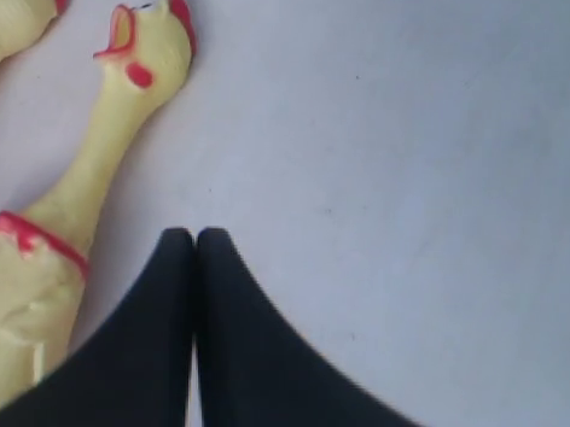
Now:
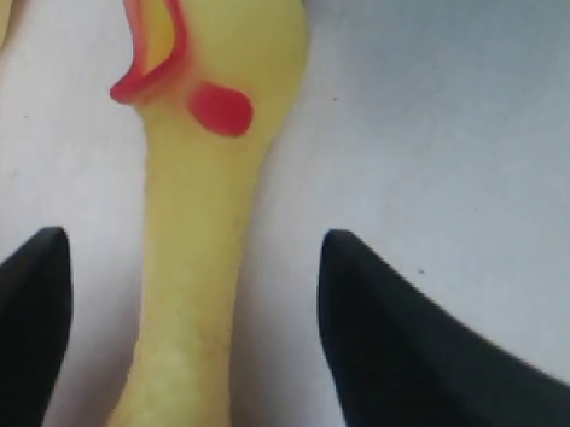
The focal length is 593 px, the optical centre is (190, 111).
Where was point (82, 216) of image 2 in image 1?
[52, 131]
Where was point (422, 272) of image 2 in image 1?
[212, 190]
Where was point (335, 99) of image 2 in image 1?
[197, 104]
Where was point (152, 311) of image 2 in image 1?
[83, 149]
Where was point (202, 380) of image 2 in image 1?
[96, 179]
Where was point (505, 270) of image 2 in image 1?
[249, 196]
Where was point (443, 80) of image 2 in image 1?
[248, 108]
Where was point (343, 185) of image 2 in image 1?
[189, 144]
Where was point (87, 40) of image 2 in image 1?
[83, 48]
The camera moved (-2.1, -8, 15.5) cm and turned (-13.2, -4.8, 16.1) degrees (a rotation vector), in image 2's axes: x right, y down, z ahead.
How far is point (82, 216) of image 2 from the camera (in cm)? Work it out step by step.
In image 1: (52, 131)
Lens distortion: small
Corrected for the turn = (52, 131) rotated by (13.2, 4.8, -16.1) degrees = (93, 26)
Parallax in y = 26 - 216 = -190 px
Pixels from centre = 26 - 111 = -85 px
Depth = (focal length · move down - pixels from centre · move ahead) / parallax = (593 · (-8) - (-85) · 15.5) / (-190) = (-4744 - (-1317.5)) / (-190) = -3426.5 / (-190) = 18.0 cm
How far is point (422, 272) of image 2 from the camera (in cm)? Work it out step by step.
In image 1: (212, 190)
Lens distortion: small
Corrected for the turn = (212, 190) rotated by (13.2, 4.8, -16.1) degrees = (263, 38)
Parallax in y = 38 - 272 = -234 px
Pixels from centre = 38 - 111 = -73 px
Depth = (focal length · move down - pixels from centre · move ahead) / parallax = (593 · (-8) - (-73) · 15.5) / (-234) = (-4744 - (-1131.5)) / (-234) = -3612.5 / (-234) = 15.4 cm
